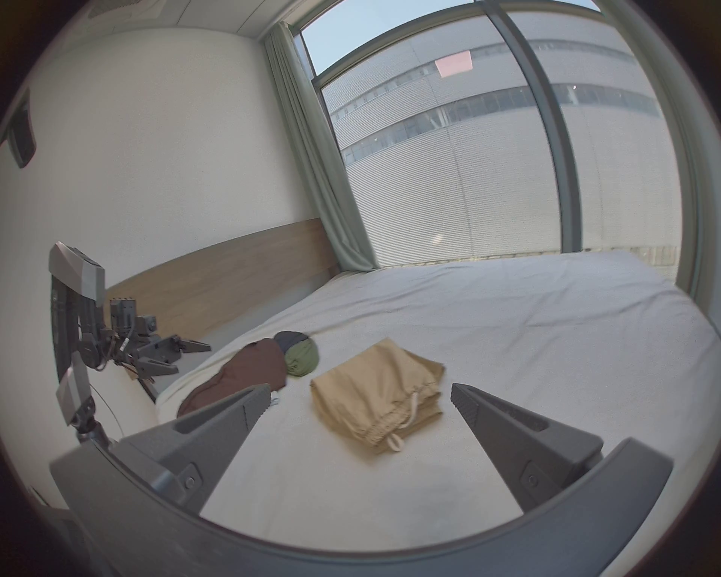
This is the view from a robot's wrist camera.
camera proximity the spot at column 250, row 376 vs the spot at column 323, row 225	spot at column 250, row 376
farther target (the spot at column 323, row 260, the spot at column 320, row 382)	spot at column 323, row 260
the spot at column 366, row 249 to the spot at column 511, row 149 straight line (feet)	3.8
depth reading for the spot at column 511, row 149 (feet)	2.6
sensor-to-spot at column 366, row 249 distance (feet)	4.5
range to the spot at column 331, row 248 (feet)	5.0
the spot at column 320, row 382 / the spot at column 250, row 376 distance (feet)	0.8
